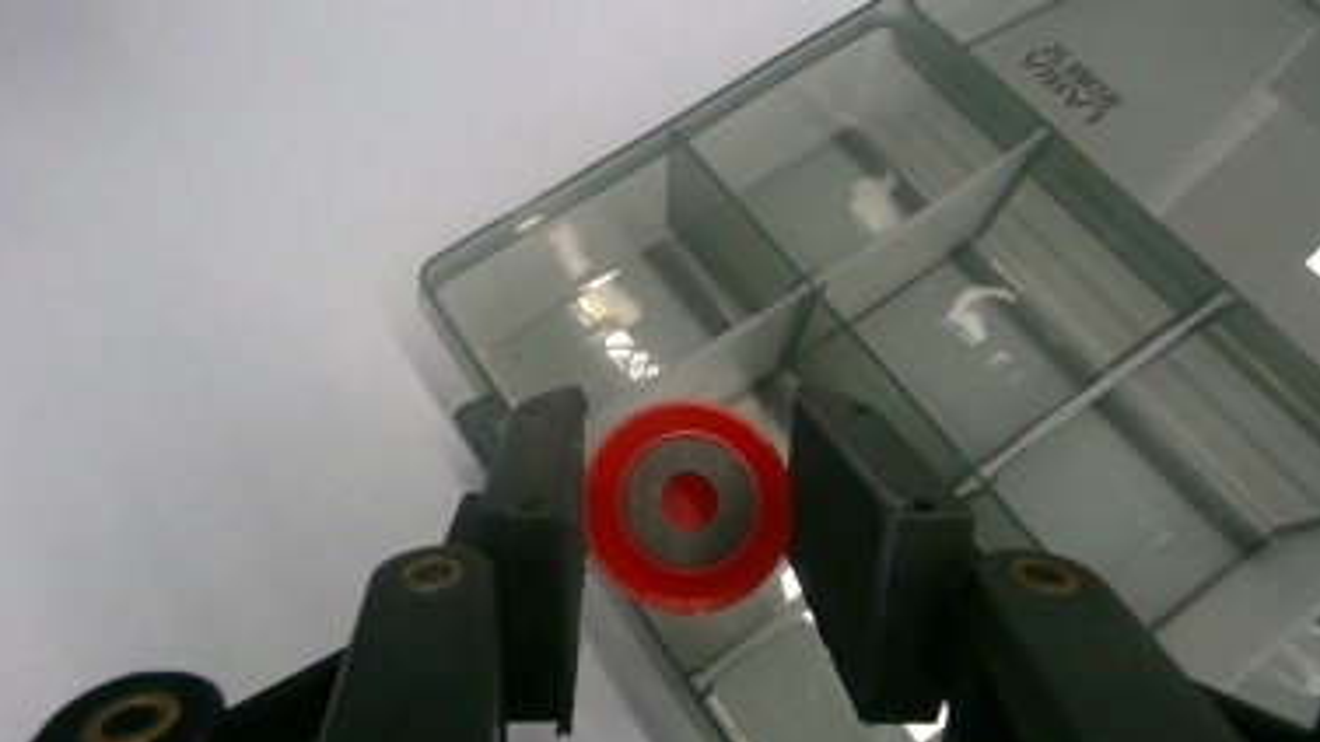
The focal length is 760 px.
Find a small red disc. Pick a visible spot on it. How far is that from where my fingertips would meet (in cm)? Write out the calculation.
Where the fingertips would meet: pixel (678, 463), depth ~ 11.2 cm
Small red disc: pixel (688, 481), depth ~ 9.1 cm
Ahead = object depth - fingertip depth = 9.1 - 11.2 = -2.1 cm
Right of the fingertips ~ -0.1 cm
Down from the fingertips ~ 0.1 cm
Distance = sqrt(ahead**2 + right**2 + down**2) = sqrt((-2.1)**2 + (-0.1)**2 + 0.1**2) = 2.1 cm
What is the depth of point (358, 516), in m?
0.18
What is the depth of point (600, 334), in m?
0.19
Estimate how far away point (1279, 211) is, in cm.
19.4
